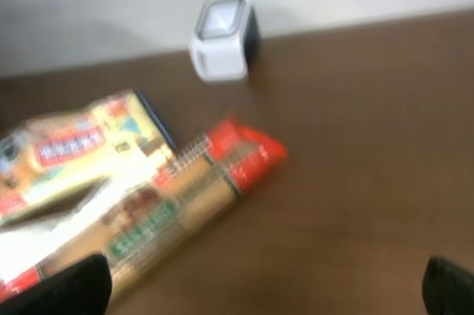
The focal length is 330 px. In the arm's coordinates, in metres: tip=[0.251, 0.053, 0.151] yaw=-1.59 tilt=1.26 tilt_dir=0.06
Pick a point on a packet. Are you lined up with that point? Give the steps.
Packet: at (61, 154)
Going straight down, the gripper lands: below the image
Offset right in the image ≈ -0.298 m
Offset up in the image ≈ 0.251 m
Image right, in the arm's axes = (cos(yaw), sin(yaw)) = (cos(-1.59), sin(-1.59)) = (-0.019, -1.000)
Image up, in the arm's axes = (-sin(yaw), cos(yaw)) = (1.000, -0.019)
Move = offset right × image right + offset up × image up = -0.298 × (-0.019, -1.000) + 0.251 × (1.000, -0.019) = (0.257, 0.293) m
Target = tip + move = (0.251, 0.053) + (0.257, 0.293) = (0.508, 0.346) m
Length of the move = √(0.257² + 0.293²) = 0.390 m
Lined up (within 0.02 m)? 0.390 ≥ 0.02, so no
